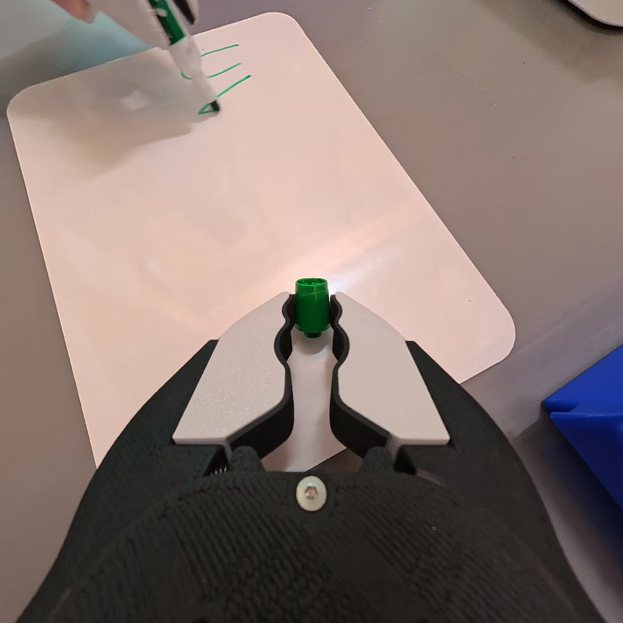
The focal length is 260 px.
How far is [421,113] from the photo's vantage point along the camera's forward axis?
0.19 m

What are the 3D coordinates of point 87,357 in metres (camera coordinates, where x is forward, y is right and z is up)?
(0.143, -0.123, -0.025)

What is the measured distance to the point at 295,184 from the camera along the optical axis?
0.17 metres

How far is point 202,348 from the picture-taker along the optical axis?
91 millimetres

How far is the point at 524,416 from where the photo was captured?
13.7 centimetres

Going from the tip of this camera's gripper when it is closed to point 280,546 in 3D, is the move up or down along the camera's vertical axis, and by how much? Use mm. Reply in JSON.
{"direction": "down", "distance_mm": 46}

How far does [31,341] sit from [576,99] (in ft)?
1.32

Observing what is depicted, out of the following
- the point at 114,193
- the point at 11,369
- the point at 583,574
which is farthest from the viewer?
the point at 114,193

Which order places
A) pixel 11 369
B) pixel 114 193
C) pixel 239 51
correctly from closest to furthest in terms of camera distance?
pixel 11 369 → pixel 114 193 → pixel 239 51

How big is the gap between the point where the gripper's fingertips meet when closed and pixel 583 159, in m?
0.22

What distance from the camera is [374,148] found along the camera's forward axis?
0.602 ft

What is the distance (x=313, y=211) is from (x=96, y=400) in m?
0.16

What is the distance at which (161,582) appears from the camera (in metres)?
0.04

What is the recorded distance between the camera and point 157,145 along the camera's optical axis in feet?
0.60

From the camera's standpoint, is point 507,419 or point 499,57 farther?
point 499,57

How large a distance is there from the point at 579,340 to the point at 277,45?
11.78 inches

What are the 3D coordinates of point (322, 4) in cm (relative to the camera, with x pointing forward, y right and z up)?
(22.6, 0.9, 26.6)

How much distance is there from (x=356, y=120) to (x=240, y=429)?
21.6 centimetres

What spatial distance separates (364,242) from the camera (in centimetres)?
16.3

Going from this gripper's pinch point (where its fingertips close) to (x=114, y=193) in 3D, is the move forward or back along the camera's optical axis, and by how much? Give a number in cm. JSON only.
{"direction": "forward", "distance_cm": 2.7}

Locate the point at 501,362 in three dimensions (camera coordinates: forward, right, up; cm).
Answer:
(14.5, 10.5, -2.8)

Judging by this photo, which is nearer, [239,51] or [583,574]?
[583,574]

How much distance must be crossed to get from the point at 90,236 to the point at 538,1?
0.41 metres

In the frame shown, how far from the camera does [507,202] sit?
0.566 ft

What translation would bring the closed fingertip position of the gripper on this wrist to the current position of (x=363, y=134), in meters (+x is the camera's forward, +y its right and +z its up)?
(0.042, 0.037, 0.119)

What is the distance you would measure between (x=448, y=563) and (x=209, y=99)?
0.816 ft

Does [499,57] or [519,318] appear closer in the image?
[519,318]
